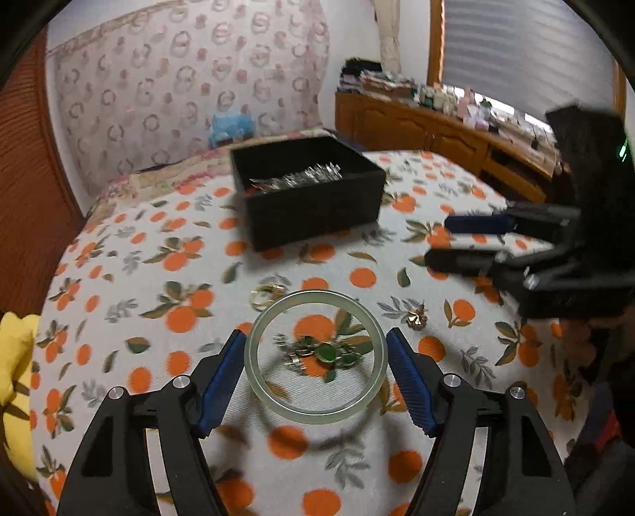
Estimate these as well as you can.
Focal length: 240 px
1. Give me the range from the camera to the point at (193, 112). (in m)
1.458 metres.
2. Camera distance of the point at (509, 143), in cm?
92.9 centimetres.
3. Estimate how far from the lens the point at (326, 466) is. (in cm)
10.0 centimetres.
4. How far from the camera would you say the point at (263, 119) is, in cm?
176.0 centimetres.
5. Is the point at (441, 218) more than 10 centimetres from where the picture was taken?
Yes.
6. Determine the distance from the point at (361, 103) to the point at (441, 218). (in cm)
191.4 centimetres.
